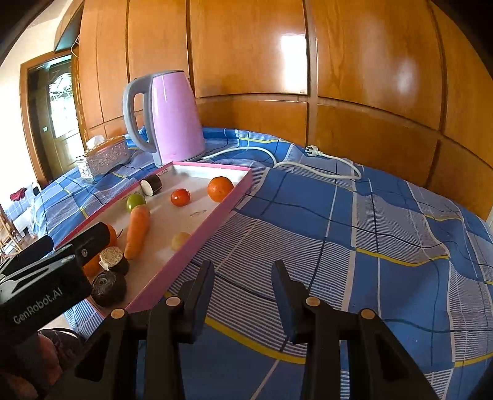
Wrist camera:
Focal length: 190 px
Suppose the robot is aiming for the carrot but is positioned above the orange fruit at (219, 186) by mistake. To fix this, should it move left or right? Left
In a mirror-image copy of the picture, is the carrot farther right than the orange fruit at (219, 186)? Yes
